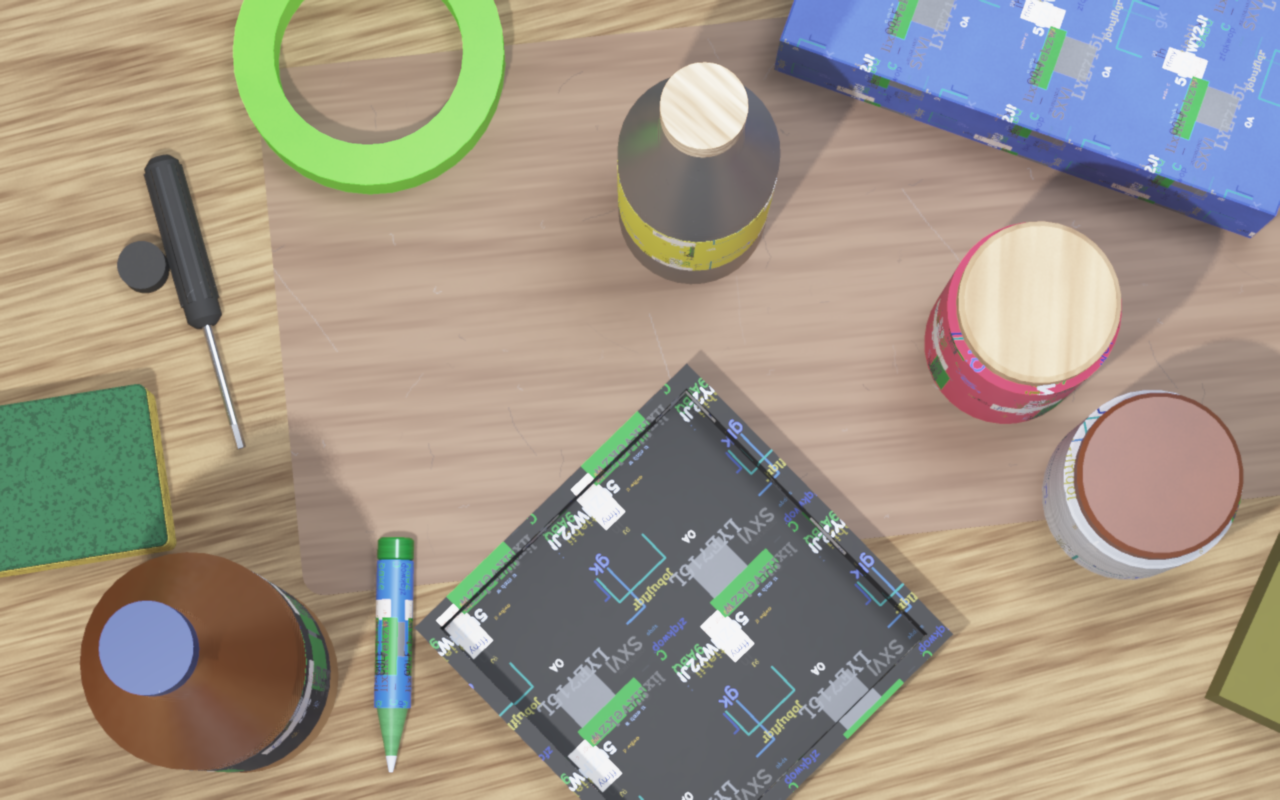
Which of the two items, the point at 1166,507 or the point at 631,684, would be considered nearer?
the point at 1166,507

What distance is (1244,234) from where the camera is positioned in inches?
59.03

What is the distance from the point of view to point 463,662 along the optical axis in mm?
1458

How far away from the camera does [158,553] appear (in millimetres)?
1490

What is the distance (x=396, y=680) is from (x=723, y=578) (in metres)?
0.136

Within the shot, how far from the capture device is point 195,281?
148.7cm

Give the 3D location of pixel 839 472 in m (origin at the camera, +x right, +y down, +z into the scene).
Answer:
(0.080, 0.029, 1.494)

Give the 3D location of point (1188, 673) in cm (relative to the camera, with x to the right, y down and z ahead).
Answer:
(21.9, 10.9, 148.6)

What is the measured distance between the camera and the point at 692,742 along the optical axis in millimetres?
1479

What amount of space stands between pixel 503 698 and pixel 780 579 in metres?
0.122

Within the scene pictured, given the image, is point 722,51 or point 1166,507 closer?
point 1166,507

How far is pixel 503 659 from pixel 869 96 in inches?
10.59

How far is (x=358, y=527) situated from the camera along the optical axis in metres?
1.491

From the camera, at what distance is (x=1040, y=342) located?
53.68 inches

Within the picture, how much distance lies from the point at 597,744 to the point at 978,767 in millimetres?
152

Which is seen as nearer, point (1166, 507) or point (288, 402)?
point (1166, 507)

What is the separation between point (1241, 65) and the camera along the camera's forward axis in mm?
1450
